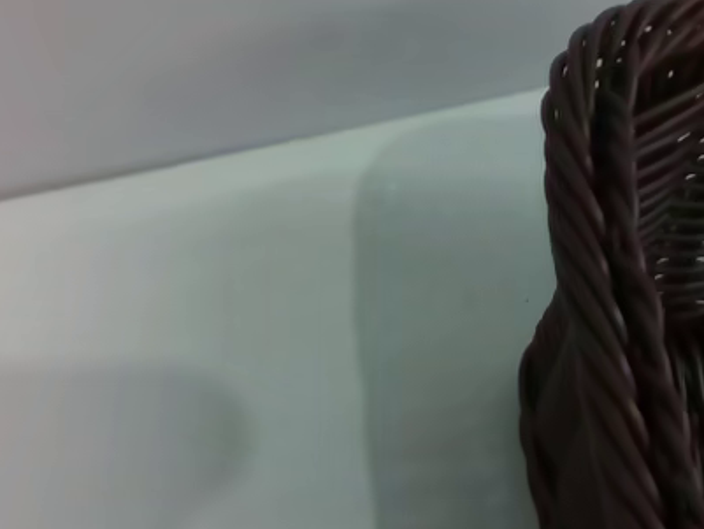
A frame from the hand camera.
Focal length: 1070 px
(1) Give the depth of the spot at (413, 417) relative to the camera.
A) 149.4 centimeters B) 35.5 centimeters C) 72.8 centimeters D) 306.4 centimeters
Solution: B
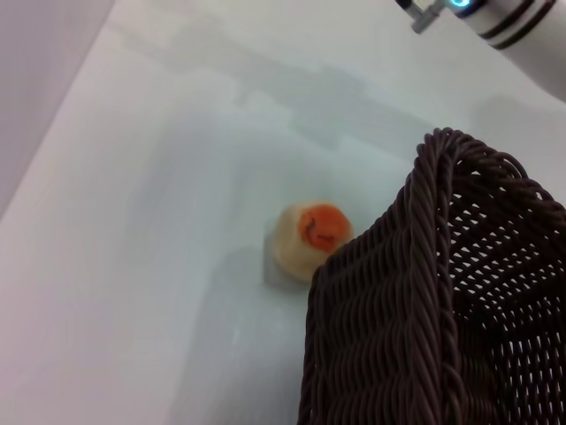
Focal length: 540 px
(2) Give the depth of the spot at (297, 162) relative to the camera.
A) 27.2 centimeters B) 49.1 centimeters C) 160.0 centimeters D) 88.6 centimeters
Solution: B
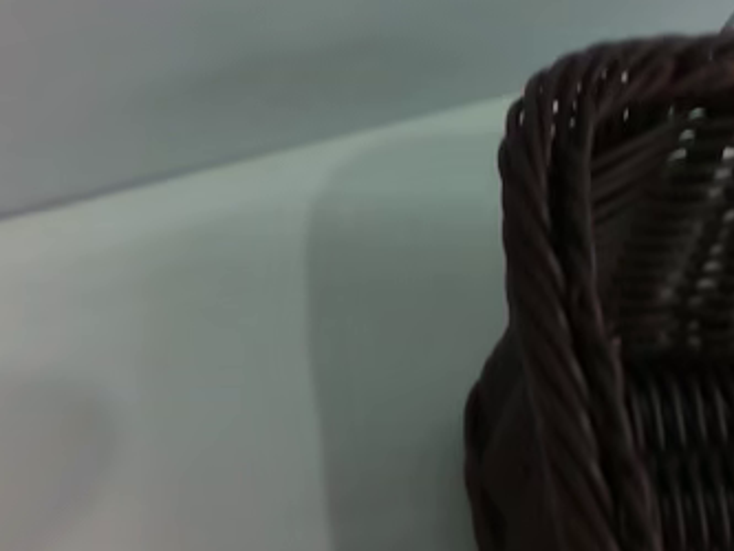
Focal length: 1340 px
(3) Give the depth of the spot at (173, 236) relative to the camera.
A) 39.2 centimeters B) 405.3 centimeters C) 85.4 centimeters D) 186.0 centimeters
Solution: A
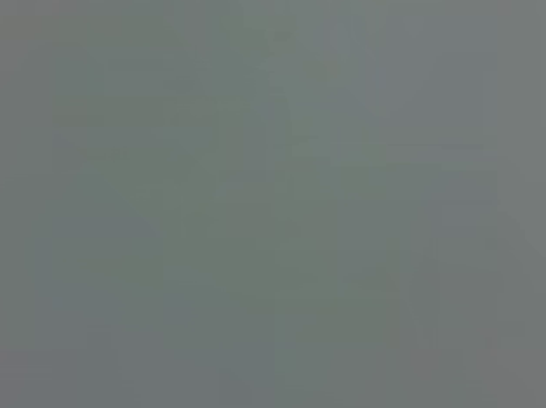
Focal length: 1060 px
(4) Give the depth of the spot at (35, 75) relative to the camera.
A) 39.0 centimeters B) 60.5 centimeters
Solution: A
